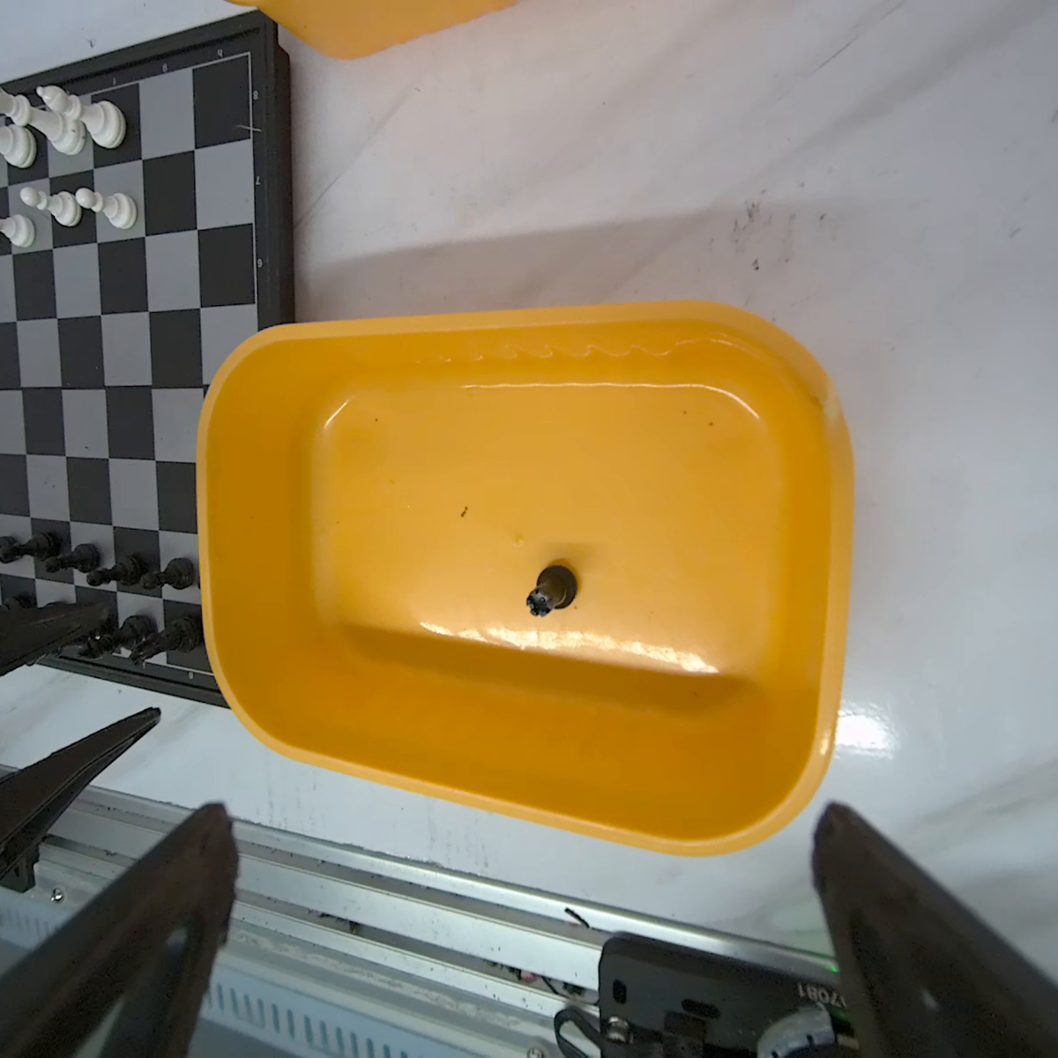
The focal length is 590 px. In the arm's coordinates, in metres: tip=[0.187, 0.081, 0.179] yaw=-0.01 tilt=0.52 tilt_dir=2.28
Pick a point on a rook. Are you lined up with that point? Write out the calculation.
Rook: at (550, 592)
Where the gripper would land: (650, 596)
Error right in the image ≈ -0.037 m
Error up in the image ≈ 0.005 m
Image right, in the arm's axes = (cos(yaw), sin(yaw)) = (cos(-0.01), sin(-0.01)) = (1.000, -0.010)
Image up, in the arm's axes = (-sin(yaw), cos(yaw)) = (0.010, 1.000)
Move = error right · image right + error up · image up = -0.037 · (1.000, -0.010) + 0.005 · (0.010, 1.000) = (-0.037, 0.005) m
Target = tip + move = (0.187, 0.081) + (-0.037, 0.005) = (0.150, 0.086) m
Length of the move = √((-0.037)² + 0.005²) = 0.037 m
Lined up (within 0.02 m)? 0.037 ≥ 0.02, so no
